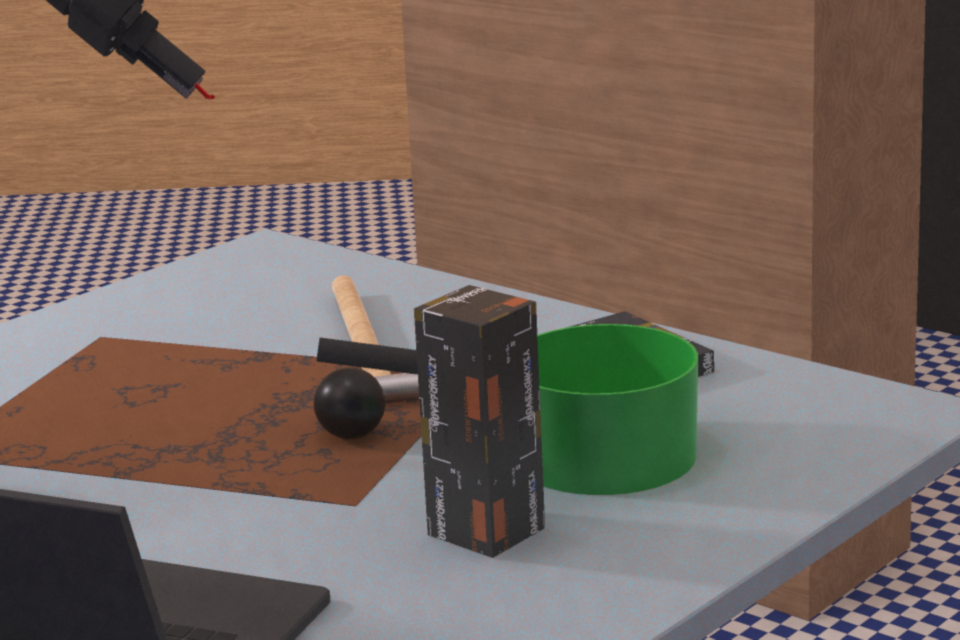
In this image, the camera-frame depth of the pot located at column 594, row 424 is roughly 1.78 metres.
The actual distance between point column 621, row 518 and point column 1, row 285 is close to 3.32 metres.
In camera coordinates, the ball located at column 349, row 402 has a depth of 1.90 metres.
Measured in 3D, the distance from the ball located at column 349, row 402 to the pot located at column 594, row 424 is 0.25 metres.
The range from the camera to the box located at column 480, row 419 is 1.66 metres.
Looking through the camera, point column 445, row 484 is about 1.71 metres away.
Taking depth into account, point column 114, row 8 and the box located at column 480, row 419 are 0.44 metres apart.
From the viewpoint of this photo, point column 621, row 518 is 1.76 metres away.
